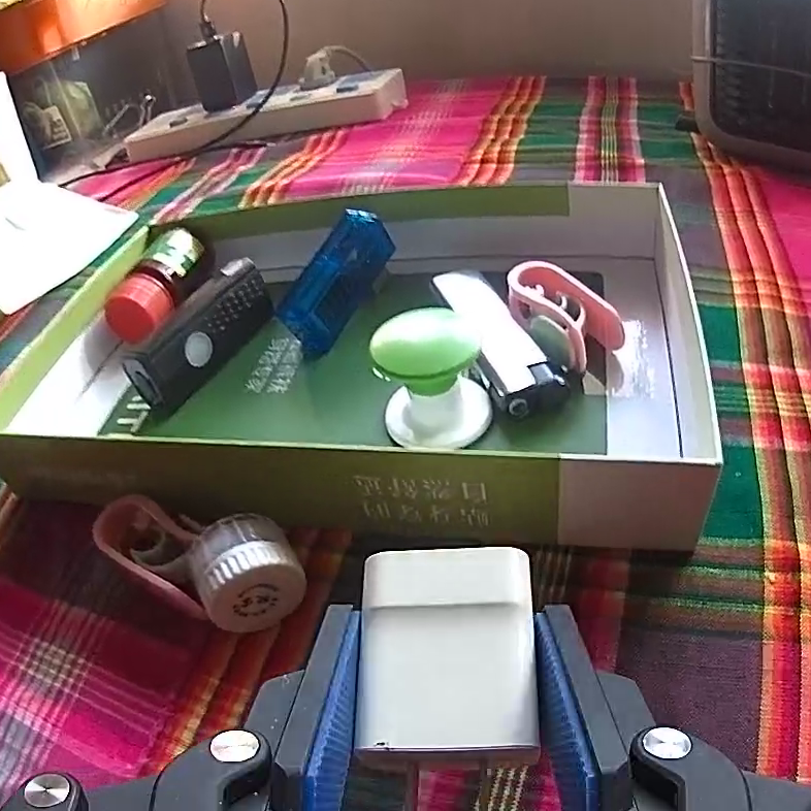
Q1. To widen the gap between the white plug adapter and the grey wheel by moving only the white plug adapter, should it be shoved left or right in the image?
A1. Right.

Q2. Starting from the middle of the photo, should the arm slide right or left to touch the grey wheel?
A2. Left.

